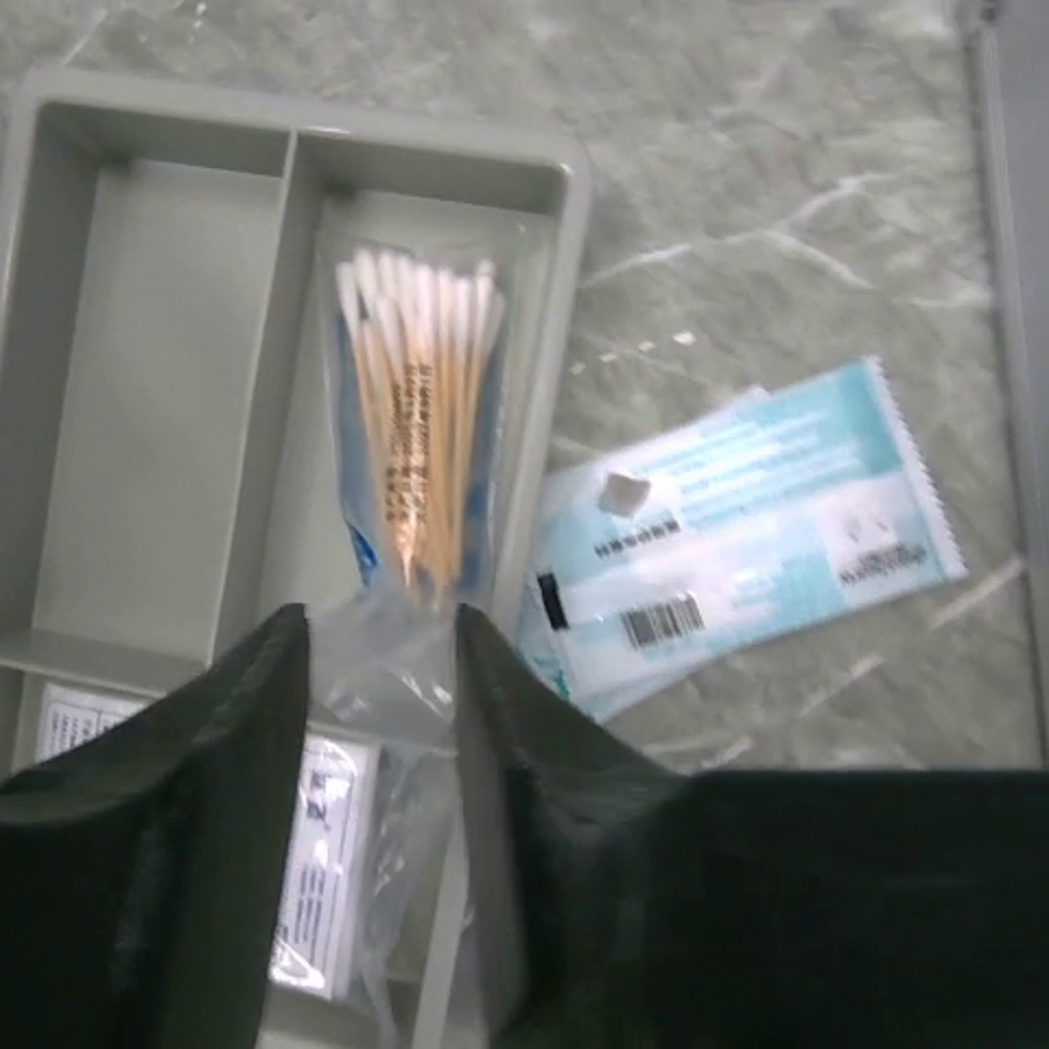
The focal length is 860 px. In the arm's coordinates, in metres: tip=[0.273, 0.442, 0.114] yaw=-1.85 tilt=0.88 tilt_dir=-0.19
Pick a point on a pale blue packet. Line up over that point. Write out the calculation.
Pale blue packet: at (783, 514)
Where the gripper would land: (427, 587)
Error right in the image ~ 0.094 m
Error up in the image ~ 0.021 m
Image right, in the arm's axes = (cos(yaw), sin(yaw)) = (cos(-1.85), sin(-1.85)) = (-0.276, -0.961)
Image up, in the arm's axes = (-sin(yaw), cos(yaw)) = (0.961, -0.276)
Move = error right * image right + error up * image up = 0.094 * (-0.276, -0.961) + 0.021 * (0.961, -0.276) = (-0.006, -0.096) m
New position = tip + move = (0.273, 0.442) + (-0.006, -0.096) = (0.267, 0.346) m
Length of the move = sqrt((-0.006)**2 + (-0.096)**2) = 0.096 m
Lined up already (within 0.02 m)? 0.096 >= 0.02, so no
